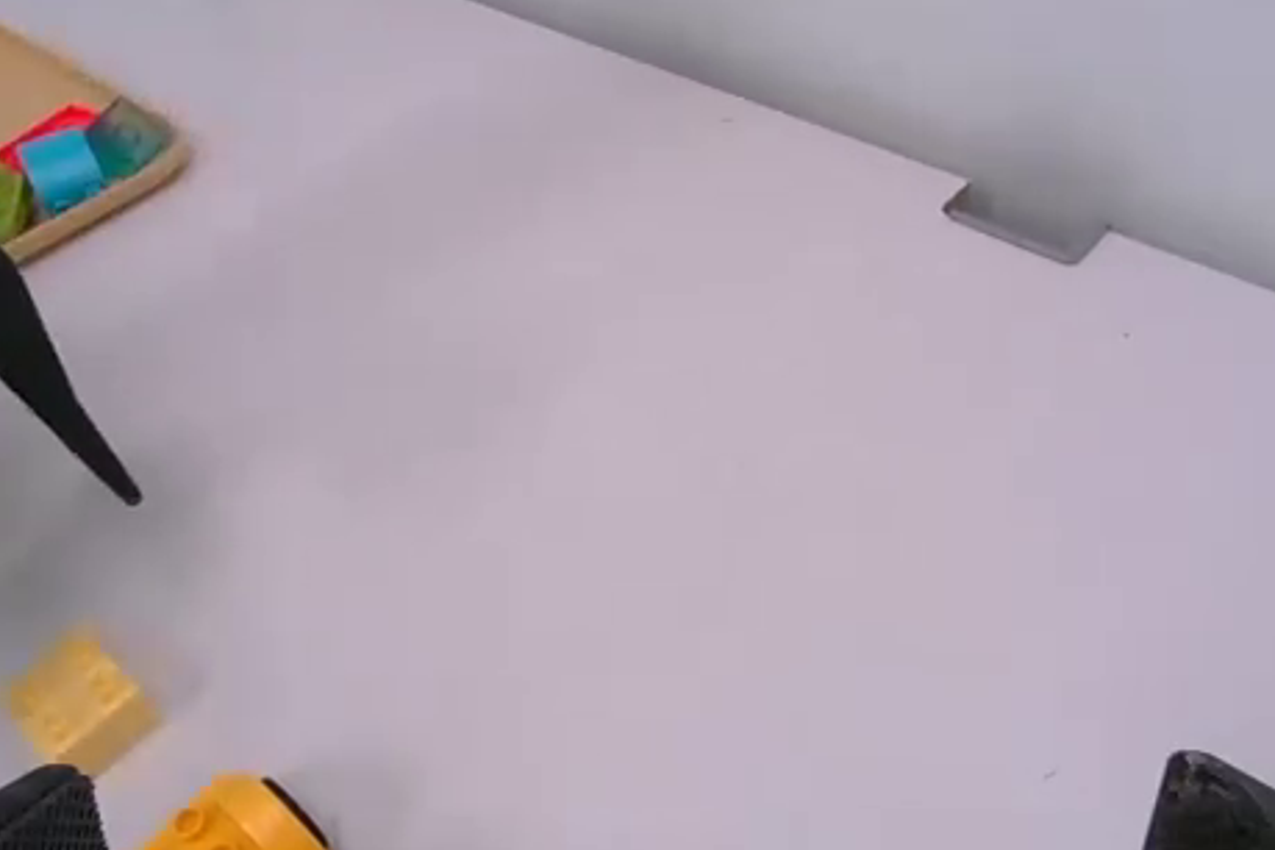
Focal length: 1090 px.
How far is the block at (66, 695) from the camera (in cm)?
34.9
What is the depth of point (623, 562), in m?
0.370
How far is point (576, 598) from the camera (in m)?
0.362
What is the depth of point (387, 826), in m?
0.313
